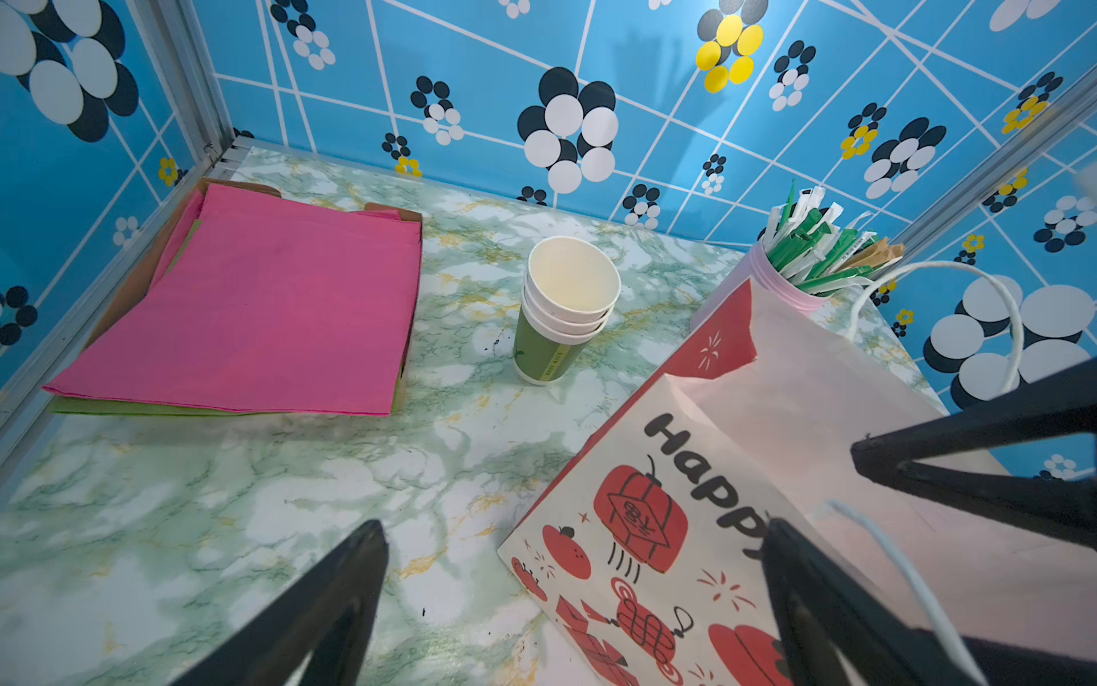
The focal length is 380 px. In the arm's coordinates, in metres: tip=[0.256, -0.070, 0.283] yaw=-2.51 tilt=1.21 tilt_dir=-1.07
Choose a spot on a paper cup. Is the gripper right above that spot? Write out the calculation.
Paper cup: at (573, 279)
Going straight down, the gripper lands at: (446, 634)
Error right in the picture ≈ 0.062 m
Error up in the picture ≈ 0.269 m
Picture right, in the arm's axes = (cos(yaw), sin(yaw)) = (cos(-2.51), sin(-2.51)) = (-0.807, -0.590)
Picture up, in the arm's axes = (-sin(yaw), cos(yaw)) = (0.590, -0.807)
Move = error right × picture right + error up × picture up = 0.062 × (-0.807, -0.590) + 0.269 × (0.590, -0.807) = (0.109, -0.254) m
Goal = tip + move = (0.256, -0.070) + (0.109, -0.254) = (0.365, -0.324) m
Length of the move = √(0.109² + (-0.254)²) = 0.276 m
Lined up (within 0.02 m)? 0.276 ≥ 0.02, so no
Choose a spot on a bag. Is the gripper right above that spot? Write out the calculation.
Bag: at (721, 451)
Going straight down, the gripper lands at: (446, 634)
Error right in the picture ≈ 0.056 m
Error up in the picture ≈ 0.029 m
Picture right, in the arm's axes = (cos(yaw), sin(yaw)) = (cos(-2.51), sin(-2.51)) = (-0.807, -0.590)
Picture up, in the arm's axes = (-sin(yaw), cos(yaw)) = (0.590, -0.807)
Move = error right × picture right + error up × picture up = 0.056 × (-0.807, -0.590) + 0.029 × (0.590, -0.807) = (-0.028, -0.056) m
Goal = tip + move = (0.256, -0.070) + (-0.028, -0.056) = (0.228, -0.126) m
Length of the move = √((-0.028)² + (-0.056)²) = 0.063 m
Lined up (within 0.02 m)? 0.063 ≥ 0.02, so no
